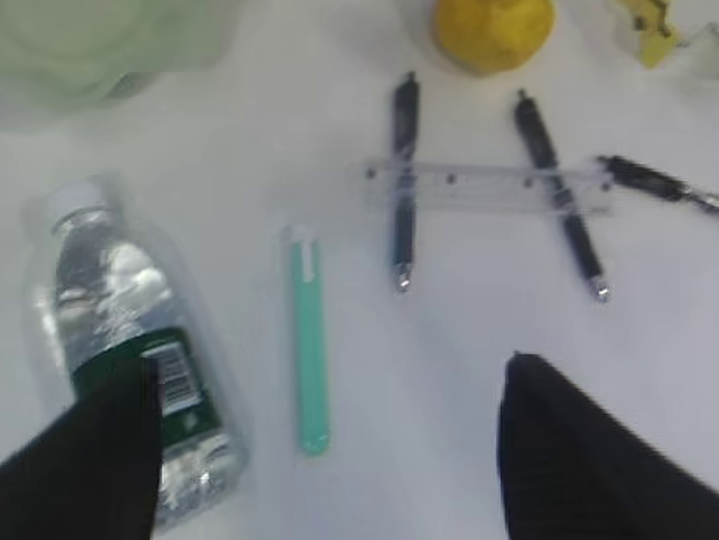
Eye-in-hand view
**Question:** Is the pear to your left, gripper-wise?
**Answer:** no

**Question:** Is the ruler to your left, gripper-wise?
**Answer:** no

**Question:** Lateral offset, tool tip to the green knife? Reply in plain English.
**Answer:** Should be 0.7cm left.

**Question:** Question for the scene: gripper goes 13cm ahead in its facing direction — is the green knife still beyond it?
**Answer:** yes

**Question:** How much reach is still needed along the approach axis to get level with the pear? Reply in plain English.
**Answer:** 37.6cm or so.

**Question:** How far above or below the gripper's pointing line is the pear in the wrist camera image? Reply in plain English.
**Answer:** A correction of 2.1cm up.

